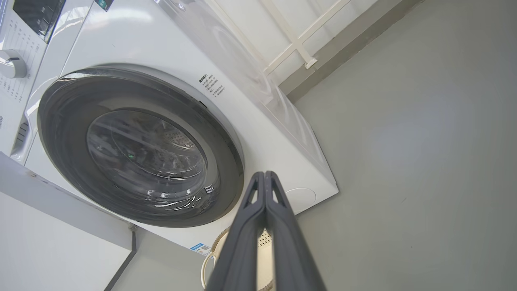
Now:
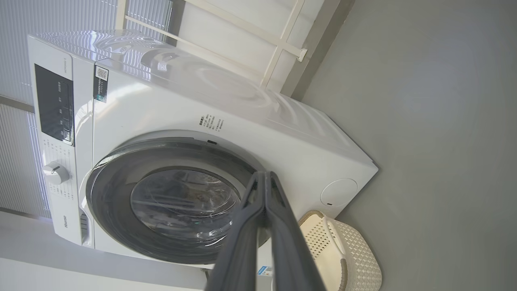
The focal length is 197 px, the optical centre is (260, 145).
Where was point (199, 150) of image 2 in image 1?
[189, 107]
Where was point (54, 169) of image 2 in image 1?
[11, 59]
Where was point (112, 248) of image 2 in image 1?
[46, 174]
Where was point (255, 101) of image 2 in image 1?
[257, 84]
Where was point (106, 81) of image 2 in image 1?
out of view
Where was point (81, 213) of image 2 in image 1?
[24, 121]
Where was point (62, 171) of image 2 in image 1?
[20, 65]
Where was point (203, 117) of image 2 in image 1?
[206, 76]
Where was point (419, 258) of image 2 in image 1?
[345, 278]
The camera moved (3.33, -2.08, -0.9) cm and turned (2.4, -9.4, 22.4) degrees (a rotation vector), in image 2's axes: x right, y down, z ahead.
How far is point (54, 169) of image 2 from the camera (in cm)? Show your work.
In image 1: (11, 59)
Lens distortion: too large to triangulate
Depth by eye ≈ 41.0 cm
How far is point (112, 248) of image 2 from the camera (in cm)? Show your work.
In image 1: (46, 174)
Lens distortion: too large to triangulate
Depth by eye ≈ 55.9 cm
